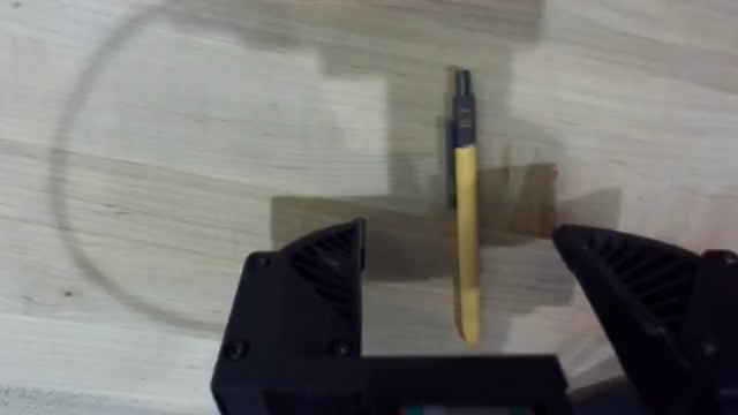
1. Say the depth of the spot at column 50, row 73. I need it in m.
The scene depth at the spot at column 50, row 73 is 0.188 m.
2. Tell me how far into the scene the spot at column 456, row 195 sits, measured from the camera. I need it in m.
Along the camera's viewing axis, the spot at column 456, row 195 is 0.211 m out.
3. Depth estimate for the spot at column 514, row 168, please. I need it in m.
Along the camera's viewing axis, the spot at column 514, row 168 is 0.214 m out.
4. The spot at column 394, row 288 — depth, in m?
The spot at column 394, row 288 appears at a camera distance of 0.229 m.
5. The spot at column 137, row 266 is how far from the camera, in m?
From the viewpoint of this photo, the spot at column 137, row 266 is 0.216 m away.
6. How far into the scene is the spot at column 392, row 188, counting from the camera, in m?
The camera is separated from the spot at column 392, row 188 by 0.213 m.
7. Camera-to-spot at column 660, row 29 range, in m?
The picture puts the spot at column 660, row 29 at a depth of 0.199 m.
